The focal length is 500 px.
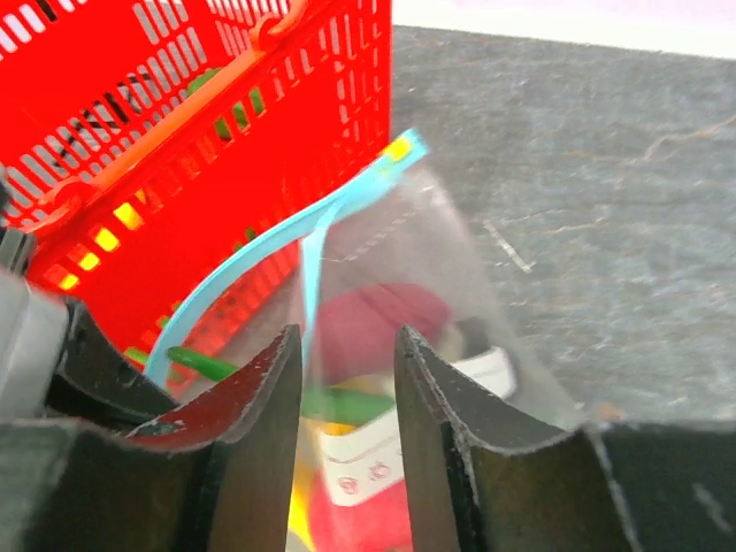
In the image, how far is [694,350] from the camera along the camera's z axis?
0.389m

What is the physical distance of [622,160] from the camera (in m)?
0.496

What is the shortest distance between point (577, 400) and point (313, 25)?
32.5 cm

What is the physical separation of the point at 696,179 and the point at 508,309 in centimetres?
22.5

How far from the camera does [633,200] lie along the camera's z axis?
0.470 metres

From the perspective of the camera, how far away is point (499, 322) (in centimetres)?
42.1

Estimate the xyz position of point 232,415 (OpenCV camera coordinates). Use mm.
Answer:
(-22, 23, 81)

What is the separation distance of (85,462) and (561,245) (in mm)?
464

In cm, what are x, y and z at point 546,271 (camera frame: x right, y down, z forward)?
(15.8, -0.4, 44.4)

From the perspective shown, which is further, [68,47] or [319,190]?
[68,47]

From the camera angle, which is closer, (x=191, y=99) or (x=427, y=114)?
(x=191, y=99)

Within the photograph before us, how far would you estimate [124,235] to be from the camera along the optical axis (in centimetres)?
26.8

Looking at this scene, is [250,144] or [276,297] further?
[276,297]

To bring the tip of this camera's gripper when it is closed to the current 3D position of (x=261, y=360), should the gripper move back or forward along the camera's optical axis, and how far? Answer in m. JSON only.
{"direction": "back", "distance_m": 0.035}

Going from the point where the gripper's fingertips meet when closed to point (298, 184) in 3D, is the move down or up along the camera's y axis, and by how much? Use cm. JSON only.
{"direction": "up", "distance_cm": 9.1}

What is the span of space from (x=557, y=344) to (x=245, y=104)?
0.981 ft

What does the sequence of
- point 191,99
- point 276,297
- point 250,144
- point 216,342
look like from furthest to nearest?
point 276,297 → point 216,342 → point 250,144 → point 191,99

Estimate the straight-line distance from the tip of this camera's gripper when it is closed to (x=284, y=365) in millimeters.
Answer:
37

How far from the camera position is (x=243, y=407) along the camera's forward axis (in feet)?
0.280

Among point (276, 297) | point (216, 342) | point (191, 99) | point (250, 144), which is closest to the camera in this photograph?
point (191, 99)

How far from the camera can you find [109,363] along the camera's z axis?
0.149m

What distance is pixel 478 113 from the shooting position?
562 millimetres

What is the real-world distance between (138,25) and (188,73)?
0.277ft

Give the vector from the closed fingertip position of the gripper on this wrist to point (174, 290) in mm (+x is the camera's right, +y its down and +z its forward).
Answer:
(-123, -8, 178)

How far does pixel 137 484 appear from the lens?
0.148 feet

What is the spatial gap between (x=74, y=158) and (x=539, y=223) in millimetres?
494

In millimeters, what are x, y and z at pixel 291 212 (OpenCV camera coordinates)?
(-63, -53, 410)
